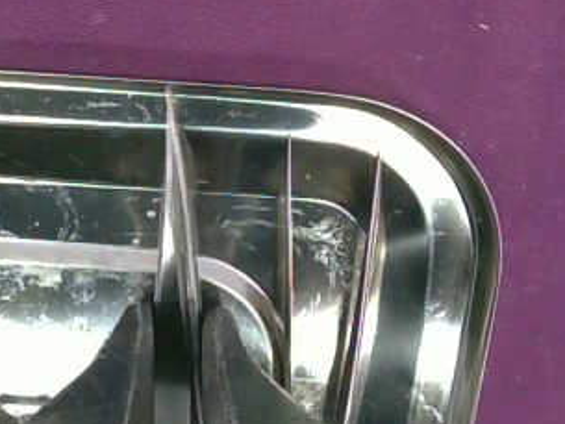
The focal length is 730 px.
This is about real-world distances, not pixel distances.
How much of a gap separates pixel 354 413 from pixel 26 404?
70 millimetres

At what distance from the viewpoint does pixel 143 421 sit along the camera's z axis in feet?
0.282

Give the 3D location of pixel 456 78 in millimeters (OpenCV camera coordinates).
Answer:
(32, -25, 143)

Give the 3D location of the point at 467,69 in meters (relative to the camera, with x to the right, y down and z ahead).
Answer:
(0.034, -0.027, 0.143)

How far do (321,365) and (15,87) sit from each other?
82 mm

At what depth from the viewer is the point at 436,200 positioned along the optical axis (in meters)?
0.145

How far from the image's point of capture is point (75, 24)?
0.135m

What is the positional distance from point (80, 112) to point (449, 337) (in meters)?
0.086

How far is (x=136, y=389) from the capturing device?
0.095 metres

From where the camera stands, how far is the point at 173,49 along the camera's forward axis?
0.452 ft

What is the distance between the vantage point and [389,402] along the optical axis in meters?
0.154

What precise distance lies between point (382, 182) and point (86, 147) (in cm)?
5.8

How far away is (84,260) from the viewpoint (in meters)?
0.144

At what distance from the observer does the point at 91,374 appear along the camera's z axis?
101 millimetres

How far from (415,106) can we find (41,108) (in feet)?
0.233

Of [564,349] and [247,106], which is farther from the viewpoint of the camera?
[564,349]

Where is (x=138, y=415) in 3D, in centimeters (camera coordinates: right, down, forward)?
(-1.8, 2.5, 8.7)

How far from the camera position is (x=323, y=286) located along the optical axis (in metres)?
0.149

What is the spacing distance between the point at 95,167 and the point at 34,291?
0.095 feet
